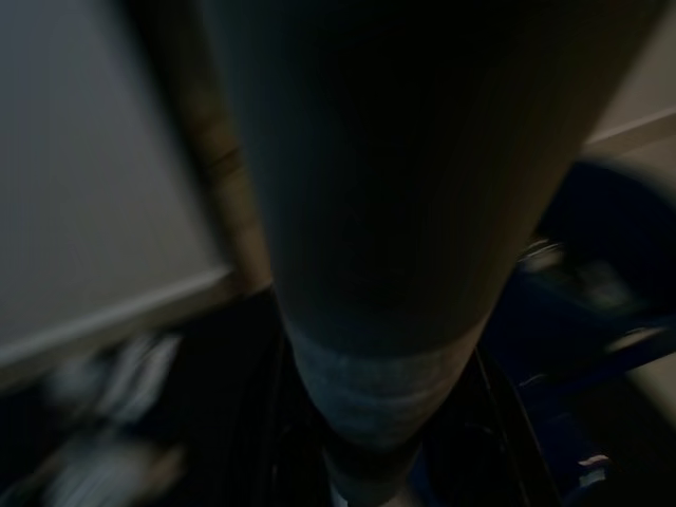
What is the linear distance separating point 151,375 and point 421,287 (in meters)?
0.758

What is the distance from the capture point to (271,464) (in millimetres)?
60

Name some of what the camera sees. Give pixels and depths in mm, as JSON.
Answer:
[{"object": "dark handle", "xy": [391, 264], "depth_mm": 49}]

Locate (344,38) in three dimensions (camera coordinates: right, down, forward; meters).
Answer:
(0.000, -0.018, 0.037)

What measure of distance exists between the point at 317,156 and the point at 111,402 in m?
0.789

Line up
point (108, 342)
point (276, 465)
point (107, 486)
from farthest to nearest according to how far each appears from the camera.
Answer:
point (108, 342) → point (107, 486) → point (276, 465)

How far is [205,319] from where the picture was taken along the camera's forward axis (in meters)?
0.758

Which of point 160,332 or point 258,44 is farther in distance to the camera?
point 160,332

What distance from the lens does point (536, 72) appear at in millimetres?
37

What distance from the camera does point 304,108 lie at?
0.134 ft

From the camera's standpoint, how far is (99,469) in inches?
23.96

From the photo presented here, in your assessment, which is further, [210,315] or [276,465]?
[210,315]

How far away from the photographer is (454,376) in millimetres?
65

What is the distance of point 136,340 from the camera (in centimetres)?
70.6

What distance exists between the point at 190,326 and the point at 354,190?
2.512 feet

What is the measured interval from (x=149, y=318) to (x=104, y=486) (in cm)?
24.2

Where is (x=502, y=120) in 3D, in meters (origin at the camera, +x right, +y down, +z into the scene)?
(0.015, -0.012, 0.039)

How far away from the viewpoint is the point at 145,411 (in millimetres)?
676
